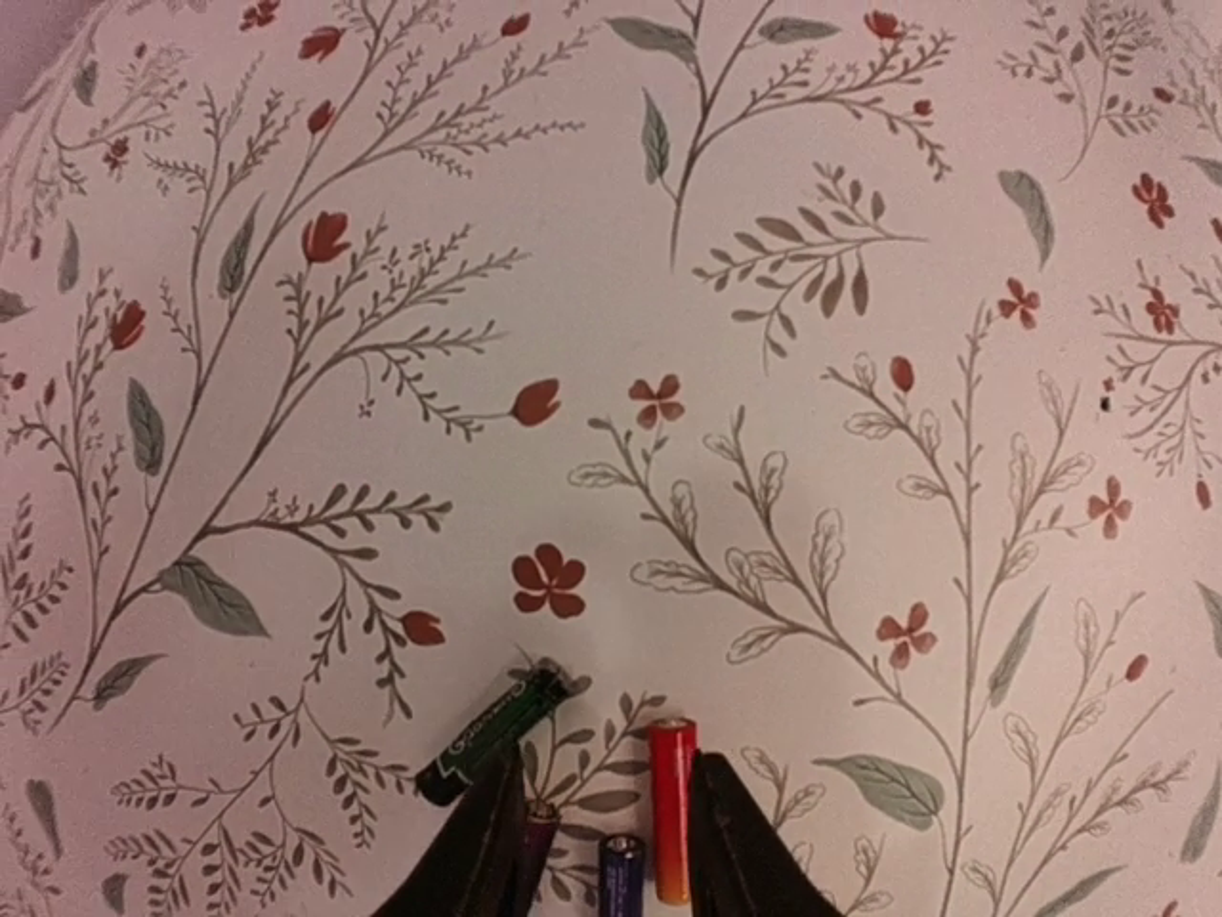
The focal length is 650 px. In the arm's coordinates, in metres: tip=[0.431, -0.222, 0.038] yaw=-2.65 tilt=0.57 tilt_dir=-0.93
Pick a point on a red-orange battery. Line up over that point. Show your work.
Red-orange battery: pixel (673, 736)
Spot straight below the gripper: (624, 712)
Error right in the image ≈ 0.011 m
Error up in the image ≈ -0.003 m
Image right, in the arm's axes = (cos(yaw), sin(yaw)) = (cos(-2.65), sin(-2.65)) = (-0.882, -0.472)
Image up, in the arm's axes = (-sin(yaw), cos(yaw)) = (0.472, -0.882)
Move = error right × image right + error up × image up = 0.011 × (-0.882, -0.472) + (-0.003) × (0.472, -0.882) = (-0.011, -0.003) m
New position = tip + move = (0.431, -0.222) + (-0.011, -0.003) = (0.420, -0.225) m
Length of the move = √((-0.011)² + (-0.003)²) = 0.011 m
Lined up to begin with (within 0.02 m)? 0.011 < 0.02, so yes
